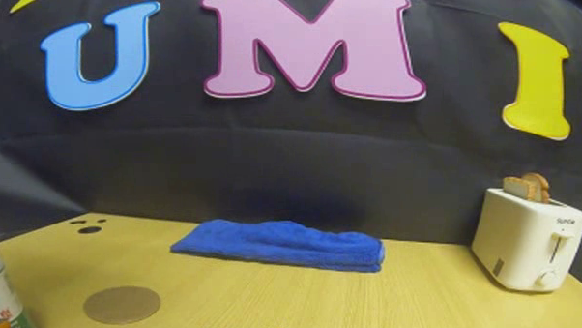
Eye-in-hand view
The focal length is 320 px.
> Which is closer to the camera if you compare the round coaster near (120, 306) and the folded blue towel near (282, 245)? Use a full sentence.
Comparing the round coaster near (120, 306) with the folded blue towel near (282, 245), the nearer to the camera is the round coaster.
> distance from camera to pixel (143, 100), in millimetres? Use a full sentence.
Measured from the camera, pixel (143, 100) is 596 mm away.
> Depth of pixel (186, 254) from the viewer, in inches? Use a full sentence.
The range from the camera to pixel (186, 254) is 19.7 in.
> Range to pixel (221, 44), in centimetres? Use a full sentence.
Relative to the camera, pixel (221, 44) sits at a depth of 55.4 cm.
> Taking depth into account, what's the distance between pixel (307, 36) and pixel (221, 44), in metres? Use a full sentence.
Going straight from pixel (307, 36) to pixel (221, 44) covers 0.162 m.
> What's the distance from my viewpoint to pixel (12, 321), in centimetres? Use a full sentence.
The range from the camera to pixel (12, 321) is 15.6 cm.
